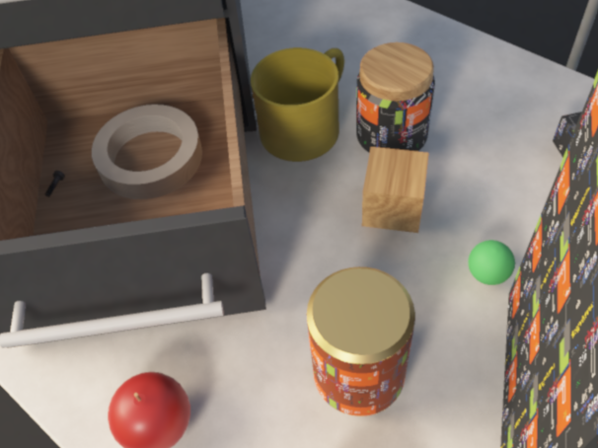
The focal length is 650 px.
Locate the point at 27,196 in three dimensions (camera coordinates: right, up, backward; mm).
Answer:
(-261, 26, -620)

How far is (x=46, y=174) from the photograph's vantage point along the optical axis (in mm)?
665

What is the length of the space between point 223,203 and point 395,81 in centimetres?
19.8

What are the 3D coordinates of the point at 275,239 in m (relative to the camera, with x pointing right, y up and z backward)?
(-0.022, -0.014, -0.613)

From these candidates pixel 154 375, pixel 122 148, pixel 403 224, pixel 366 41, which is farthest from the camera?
pixel 366 41

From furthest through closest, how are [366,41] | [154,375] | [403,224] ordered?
[366,41]
[403,224]
[154,375]

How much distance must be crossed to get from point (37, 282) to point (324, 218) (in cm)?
26.6

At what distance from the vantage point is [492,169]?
0.644 m

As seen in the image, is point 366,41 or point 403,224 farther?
point 366,41

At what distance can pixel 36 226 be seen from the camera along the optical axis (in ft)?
2.055

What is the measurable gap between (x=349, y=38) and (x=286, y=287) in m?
0.345

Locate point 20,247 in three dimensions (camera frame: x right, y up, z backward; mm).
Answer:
(-193, -16, -447)

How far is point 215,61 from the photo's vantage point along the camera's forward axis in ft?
2.214

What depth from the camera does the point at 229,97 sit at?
55.7 centimetres

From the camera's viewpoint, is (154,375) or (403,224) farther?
(403,224)

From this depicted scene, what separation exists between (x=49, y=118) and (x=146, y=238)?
32.8 cm

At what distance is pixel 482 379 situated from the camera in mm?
520

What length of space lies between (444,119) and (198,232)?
0.343 metres

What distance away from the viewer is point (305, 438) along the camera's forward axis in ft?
1.647

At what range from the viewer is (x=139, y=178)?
24.48 inches

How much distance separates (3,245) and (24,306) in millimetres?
68

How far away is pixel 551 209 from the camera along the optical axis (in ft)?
1.417
